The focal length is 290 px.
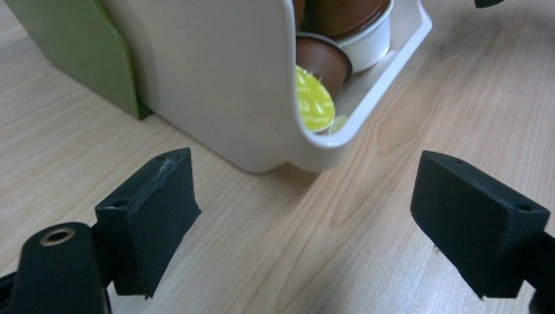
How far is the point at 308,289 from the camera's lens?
0.132m

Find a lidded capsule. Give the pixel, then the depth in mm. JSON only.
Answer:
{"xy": [316, 101], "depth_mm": 142}

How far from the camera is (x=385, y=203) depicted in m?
0.159

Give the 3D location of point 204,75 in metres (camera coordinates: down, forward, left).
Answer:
(-0.036, 0.124, 0.032)

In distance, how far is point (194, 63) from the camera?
122 millimetres

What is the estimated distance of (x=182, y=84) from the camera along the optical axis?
142mm

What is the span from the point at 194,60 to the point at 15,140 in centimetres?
15.6

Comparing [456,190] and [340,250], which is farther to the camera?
[340,250]

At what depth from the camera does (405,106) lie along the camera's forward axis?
20.6 centimetres

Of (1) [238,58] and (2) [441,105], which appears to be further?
(2) [441,105]

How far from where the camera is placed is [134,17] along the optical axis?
12.6 centimetres

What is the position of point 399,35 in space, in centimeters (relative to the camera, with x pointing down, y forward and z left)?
(-7.7, 17.9, -7.7)

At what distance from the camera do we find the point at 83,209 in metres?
0.156

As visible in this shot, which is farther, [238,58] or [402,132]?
[402,132]

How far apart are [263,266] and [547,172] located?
179 mm

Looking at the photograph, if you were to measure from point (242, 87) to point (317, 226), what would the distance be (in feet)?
0.271

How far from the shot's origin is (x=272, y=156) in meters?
0.139

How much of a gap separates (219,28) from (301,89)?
0.057m
